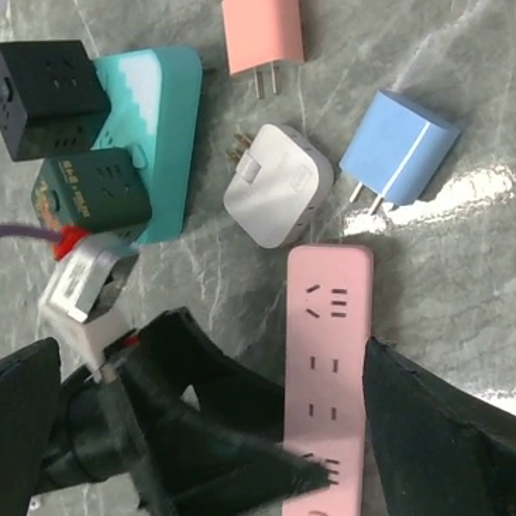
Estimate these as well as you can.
[request] Shove the blue plug at [401, 145] away from the black plug at [50, 103]: does it go right or left in this picture?
[reply] Right.
[request] If the picture were reflected across its vertical centre line, is the black plug at [50, 103] then to the left or right of the white plug at [281, 182]?
[reply] Right.
[request] If you convert top-origin pixel y to y-up coordinates using y' = height - y, which has the smaller y', the white plug at [281, 182] or the black plug at [50, 103]?
[reply] The white plug.
[request] To give the blue plug at [401, 145] more sideways clearance from the white plug at [281, 182], which way should the blue plug at [401, 145] be slid in the image, left or right?
[reply] Right.
